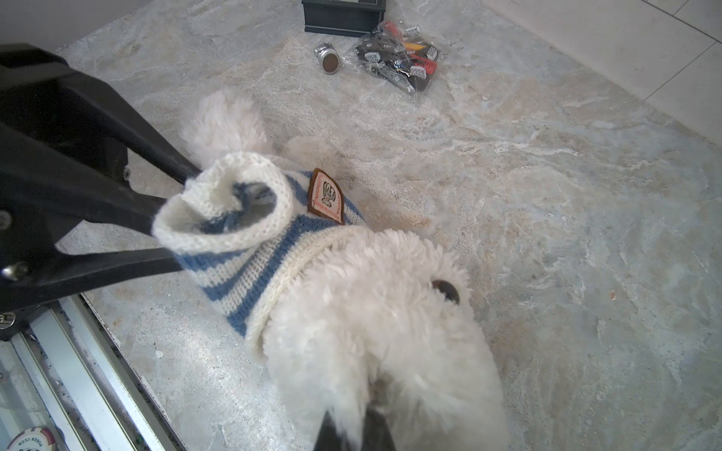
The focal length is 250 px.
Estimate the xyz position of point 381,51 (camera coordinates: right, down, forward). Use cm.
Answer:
(4.7, -24.9, 35.5)

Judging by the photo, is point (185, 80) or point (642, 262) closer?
point (642, 262)

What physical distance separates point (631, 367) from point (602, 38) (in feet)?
1.463

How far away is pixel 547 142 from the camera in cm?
35.2

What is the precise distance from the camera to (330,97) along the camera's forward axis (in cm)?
36.7

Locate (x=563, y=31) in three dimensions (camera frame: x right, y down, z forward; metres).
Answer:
(0.353, -0.324, 0.419)

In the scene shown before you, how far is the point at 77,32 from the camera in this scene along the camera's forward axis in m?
0.415

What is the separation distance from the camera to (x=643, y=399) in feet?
0.833

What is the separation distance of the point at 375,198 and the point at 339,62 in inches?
8.82

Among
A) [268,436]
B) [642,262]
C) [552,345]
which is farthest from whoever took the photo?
[642,262]

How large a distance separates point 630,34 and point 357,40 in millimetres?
398

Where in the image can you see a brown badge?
(326, 198)

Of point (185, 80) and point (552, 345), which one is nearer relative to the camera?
point (552, 345)

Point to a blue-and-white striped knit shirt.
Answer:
(254, 250)

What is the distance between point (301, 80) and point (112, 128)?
0.319 m

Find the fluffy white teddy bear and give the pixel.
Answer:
[371, 312]

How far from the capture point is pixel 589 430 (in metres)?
0.244

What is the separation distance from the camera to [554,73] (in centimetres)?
39.6

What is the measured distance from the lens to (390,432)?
84 mm

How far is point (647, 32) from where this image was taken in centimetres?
36.4
